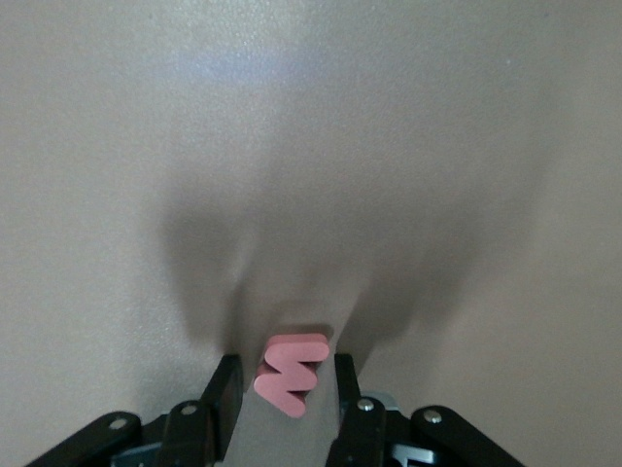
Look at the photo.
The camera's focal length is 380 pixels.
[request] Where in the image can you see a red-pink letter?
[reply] (292, 375)
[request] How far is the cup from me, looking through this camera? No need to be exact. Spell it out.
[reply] Not found
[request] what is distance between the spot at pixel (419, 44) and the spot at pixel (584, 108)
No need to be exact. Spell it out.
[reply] Seven centimetres
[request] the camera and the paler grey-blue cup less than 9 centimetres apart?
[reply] Not in frame
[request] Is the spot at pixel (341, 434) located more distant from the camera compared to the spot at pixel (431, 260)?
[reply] No
